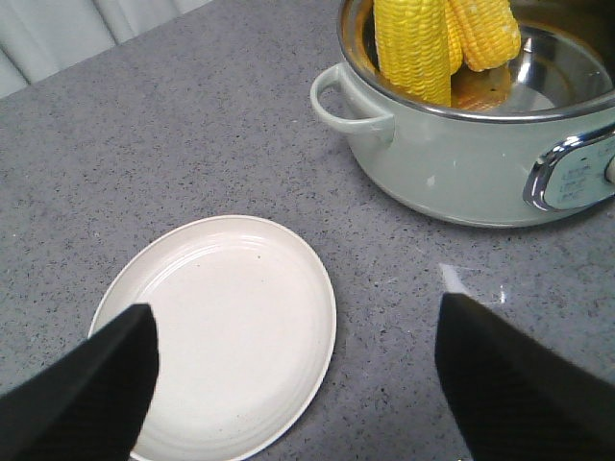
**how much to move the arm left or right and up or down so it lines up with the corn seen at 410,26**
right by 0.074 metres; up by 0.069 metres

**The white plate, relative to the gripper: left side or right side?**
left

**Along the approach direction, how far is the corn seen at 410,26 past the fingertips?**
about 0.215 metres

